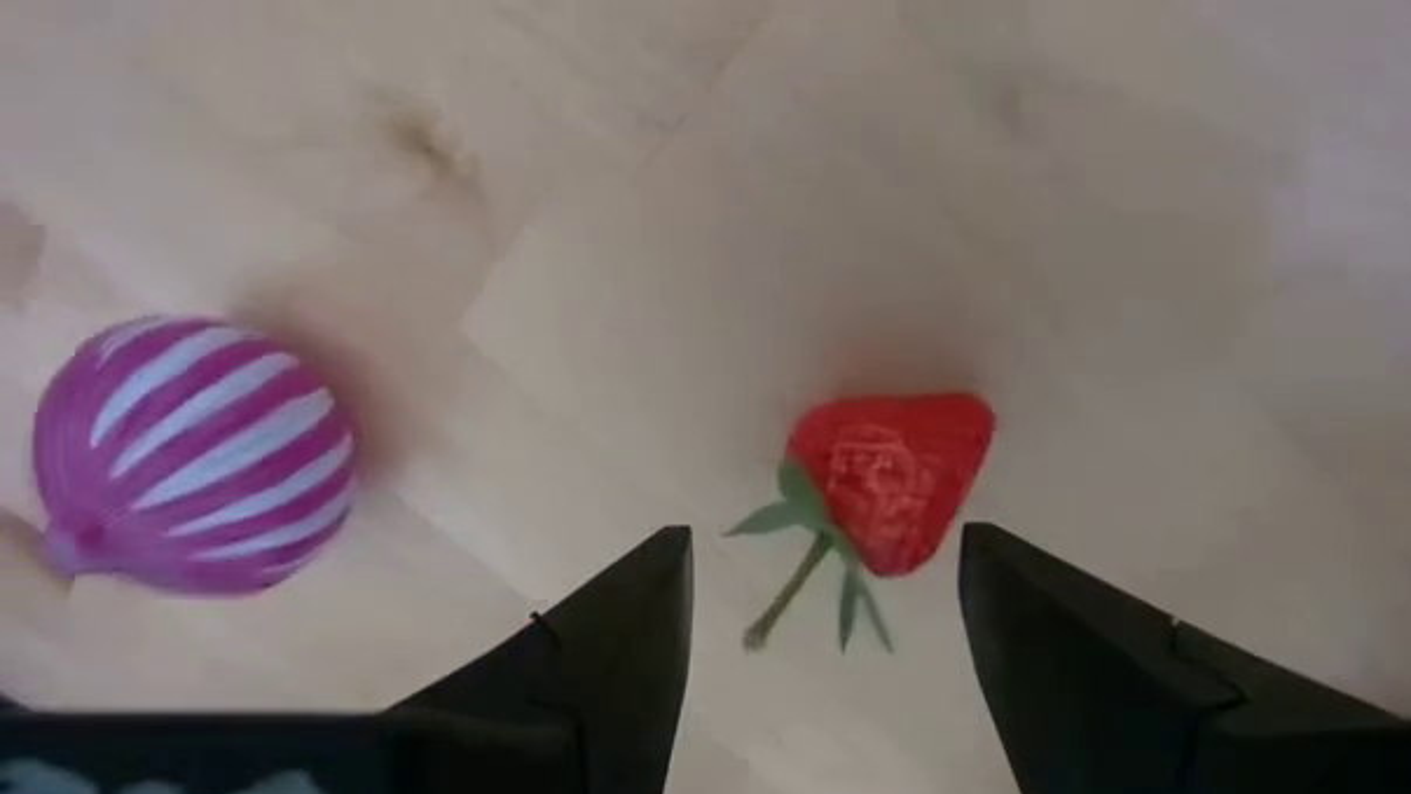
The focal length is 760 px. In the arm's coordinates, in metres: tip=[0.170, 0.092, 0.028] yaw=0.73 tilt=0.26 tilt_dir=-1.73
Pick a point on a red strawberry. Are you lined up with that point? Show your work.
Red strawberry: pixel (892, 478)
Where the gripper would land: (831, 517)
Gap right in the image ~ 0.008 m
Gap up in the image ~ 0.006 m
Image right, in the arm's axes = (cos(yaw), sin(yaw)) = (cos(0.73), sin(0.73)) = (0.745, 0.667)
Image up, in the arm's axes = (-sin(yaw), cos(yaw)) = (-0.667, 0.745)
Move = gap right * image right + gap up * image up = 0.008 * (0.745, 0.667) + 0.006 * (-0.667, 0.745) = (0.002, 0.010) m
Goal = tip + move = (0.170, 0.092) + (0.002, 0.010) = (0.172, 0.102) m
Length of the move = sqrt(0.002**2 + 0.010**2) = 0.010 m
Lined up (within 0.02 m)? 0.010 < 0.02, so yes
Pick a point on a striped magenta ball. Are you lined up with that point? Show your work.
Striped magenta ball: pixel (193, 486)
Where the gripper would land: (831, 517)
Gap right in the image ~ -0.108 m
Gap up in the image ~ -0.002 m
Image right, in the arm's axes = (cos(yaw), sin(yaw)) = (cos(0.73), sin(0.73)) = (0.745, 0.667)
Image up, in the arm's axes = (-sin(yaw), cos(yaw)) = (-0.667, 0.745)
Move = gap right * image right + gap up * image up = -0.108 * (0.745, 0.667) + (-0.002) * (-0.667, 0.745) = (-0.079, -0.074) m
Goal = tip + move = (0.170, 0.092) + (-0.079, -0.074) = (0.091, 0.018) m
Length of the move = sqrt((-0.079)**2 + (-0.074)**2) = 0.108 m
Lined up (within 0.02 m)? 0.108 >= 0.02, so no
